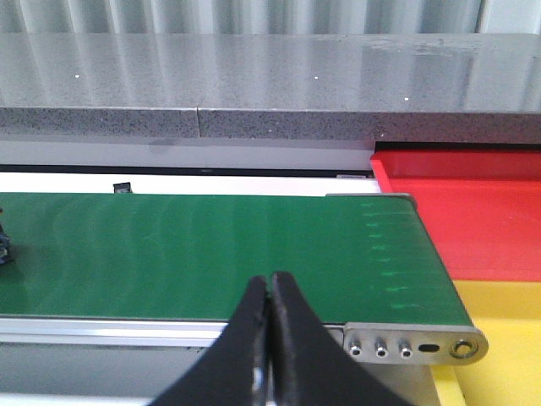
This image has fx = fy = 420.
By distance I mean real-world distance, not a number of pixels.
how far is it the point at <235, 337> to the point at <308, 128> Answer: 0.45 m or so.
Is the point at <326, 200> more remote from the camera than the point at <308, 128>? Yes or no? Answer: No
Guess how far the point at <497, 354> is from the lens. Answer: About 0.30 m from the camera.
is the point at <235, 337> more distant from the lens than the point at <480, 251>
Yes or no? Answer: No
